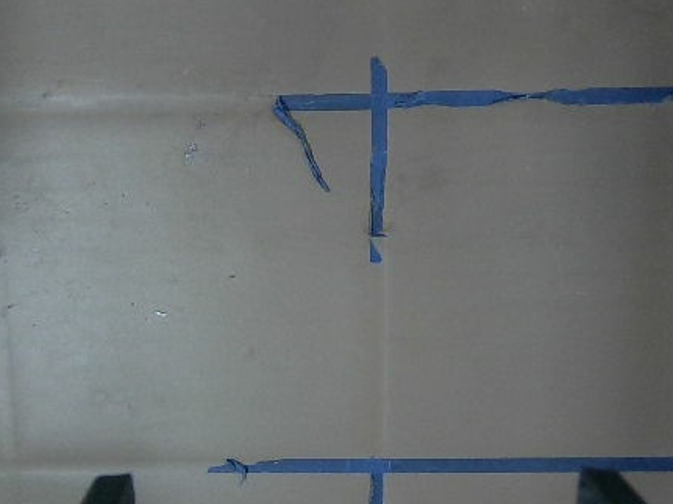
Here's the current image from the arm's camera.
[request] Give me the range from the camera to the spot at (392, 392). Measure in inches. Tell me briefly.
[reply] From where the picture was taken, the spot at (392, 392) is about 19.0 inches away.
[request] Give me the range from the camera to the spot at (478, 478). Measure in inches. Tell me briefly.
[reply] From where the picture was taken, the spot at (478, 478) is about 19.5 inches away.
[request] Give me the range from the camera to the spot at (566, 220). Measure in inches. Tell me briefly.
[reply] From where the picture was taken, the spot at (566, 220) is about 18.3 inches away.
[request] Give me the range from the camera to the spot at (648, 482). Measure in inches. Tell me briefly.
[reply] From where the picture was taken, the spot at (648, 482) is about 19.7 inches away.
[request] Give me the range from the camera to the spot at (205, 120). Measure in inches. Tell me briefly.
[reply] From where the picture was taken, the spot at (205, 120) is about 17.6 inches away.
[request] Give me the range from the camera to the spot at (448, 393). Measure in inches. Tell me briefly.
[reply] From where the picture was taken, the spot at (448, 393) is about 19.1 inches away.
